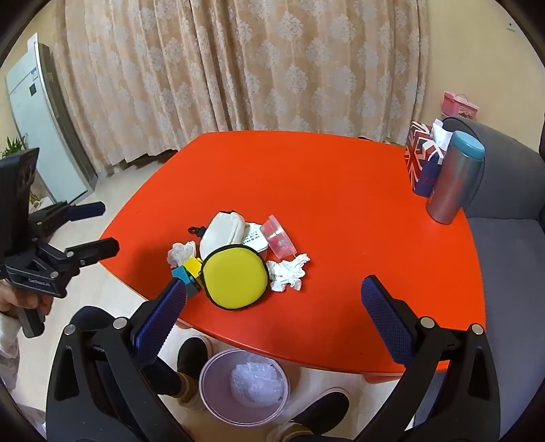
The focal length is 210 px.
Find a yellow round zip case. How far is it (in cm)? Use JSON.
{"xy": [233, 272], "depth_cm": 22.5}
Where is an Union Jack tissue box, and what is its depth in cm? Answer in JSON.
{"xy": [424, 157], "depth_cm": 28.6}
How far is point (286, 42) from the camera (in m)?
0.806
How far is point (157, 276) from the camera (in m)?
0.283
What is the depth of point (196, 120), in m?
1.213
